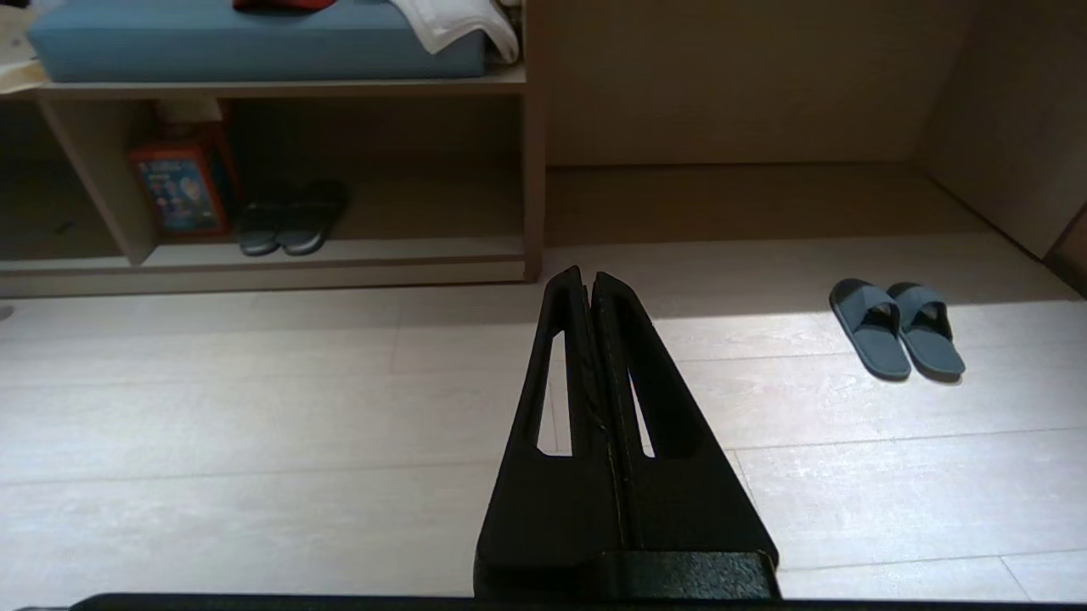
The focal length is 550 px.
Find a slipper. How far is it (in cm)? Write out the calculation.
Location: (866, 308)
Endpoints: (851, 341), (898, 315)
Size in the image = sqrt((898 - 851)^2 + (341 - 315)^2) = 54 px
Actual size: about 10.9 cm
Depth = focal length * actual size / size in the image = 550 * 10.9 / 54 = 111.0 cm
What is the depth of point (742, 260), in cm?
126.9
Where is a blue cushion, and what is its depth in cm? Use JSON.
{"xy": [130, 41], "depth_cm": 85.9}
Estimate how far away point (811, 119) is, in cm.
155.1
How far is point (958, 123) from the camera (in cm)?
147.4
